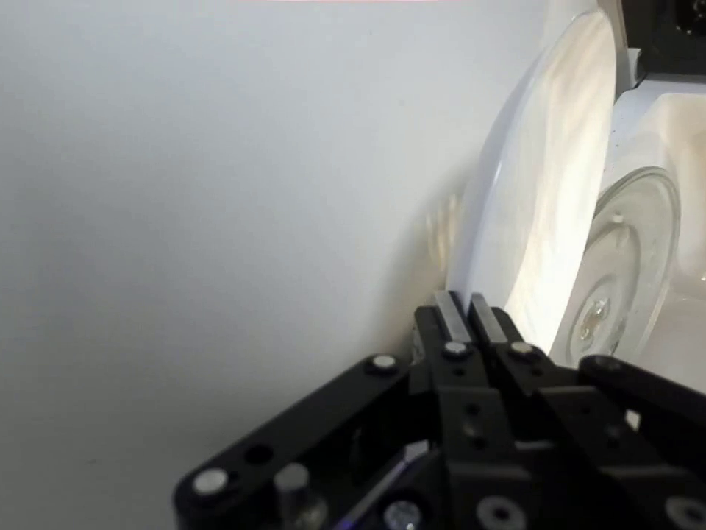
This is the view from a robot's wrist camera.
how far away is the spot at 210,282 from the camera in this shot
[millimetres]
Somewhere near 231mm.
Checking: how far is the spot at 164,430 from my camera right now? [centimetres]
24.2cm.
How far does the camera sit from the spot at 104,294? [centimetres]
I'd estimate 20.2cm.
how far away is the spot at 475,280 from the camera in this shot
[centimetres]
The camera is 17.2cm from the spot at 475,280.
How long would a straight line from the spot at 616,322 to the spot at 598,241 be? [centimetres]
Close to 10.7cm.
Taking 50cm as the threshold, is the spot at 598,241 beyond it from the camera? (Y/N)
N.
